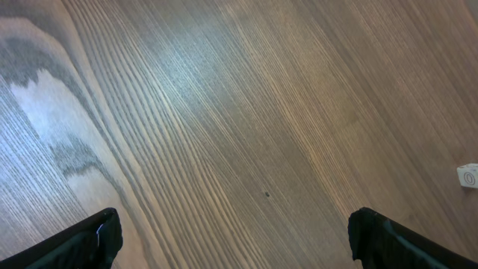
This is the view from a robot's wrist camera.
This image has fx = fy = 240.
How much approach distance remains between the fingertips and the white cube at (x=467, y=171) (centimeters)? Approx. 23.3 centimeters
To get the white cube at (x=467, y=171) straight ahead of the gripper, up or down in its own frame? Down
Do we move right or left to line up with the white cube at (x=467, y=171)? Right
